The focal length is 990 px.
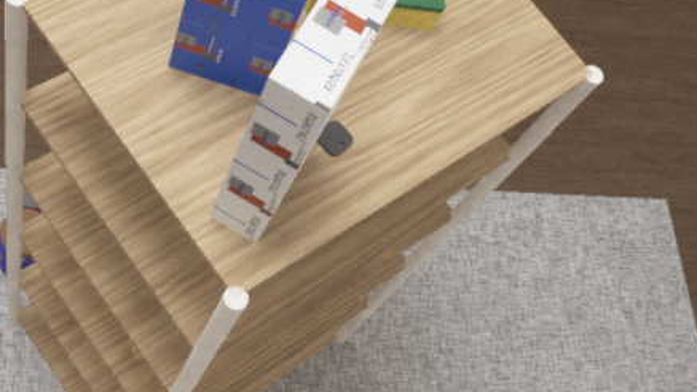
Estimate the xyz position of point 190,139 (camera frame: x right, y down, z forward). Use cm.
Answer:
(-11.1, -4.0, 69.5)

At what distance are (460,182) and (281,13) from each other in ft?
1.062

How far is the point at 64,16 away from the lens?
70.8 centimetres

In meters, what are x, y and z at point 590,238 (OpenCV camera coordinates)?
(0.383, 0.069, 1.622)

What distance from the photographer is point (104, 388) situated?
113.4cm

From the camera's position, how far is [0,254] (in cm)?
124.7

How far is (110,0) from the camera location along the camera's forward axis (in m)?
0.726

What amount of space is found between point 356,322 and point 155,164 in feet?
2.299

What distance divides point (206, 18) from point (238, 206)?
12.7 centimetres

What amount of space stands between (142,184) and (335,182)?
19.1 centimetres

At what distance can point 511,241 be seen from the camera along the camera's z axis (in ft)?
5.161

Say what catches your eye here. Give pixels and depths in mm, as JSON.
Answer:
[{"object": "box", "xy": [300, 101], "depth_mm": 531}, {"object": "key", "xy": [335, 139], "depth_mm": 728}]

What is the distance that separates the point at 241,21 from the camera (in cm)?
65.9

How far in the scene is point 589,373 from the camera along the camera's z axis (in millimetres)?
1511

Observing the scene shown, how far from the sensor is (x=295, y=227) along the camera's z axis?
690 millimetres
